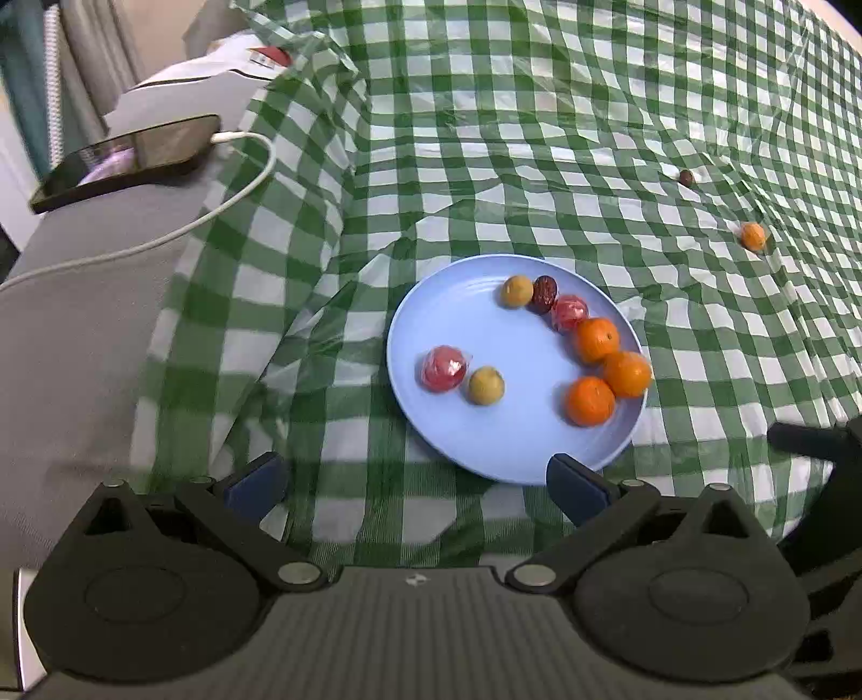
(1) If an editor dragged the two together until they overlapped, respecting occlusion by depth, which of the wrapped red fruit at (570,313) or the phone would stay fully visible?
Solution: the phone
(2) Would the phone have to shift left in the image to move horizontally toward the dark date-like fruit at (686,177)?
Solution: no
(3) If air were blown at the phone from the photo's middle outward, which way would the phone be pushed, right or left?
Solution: left
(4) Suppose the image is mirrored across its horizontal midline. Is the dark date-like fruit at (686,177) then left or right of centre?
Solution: right
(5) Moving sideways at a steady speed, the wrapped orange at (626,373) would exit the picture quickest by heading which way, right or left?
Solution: right
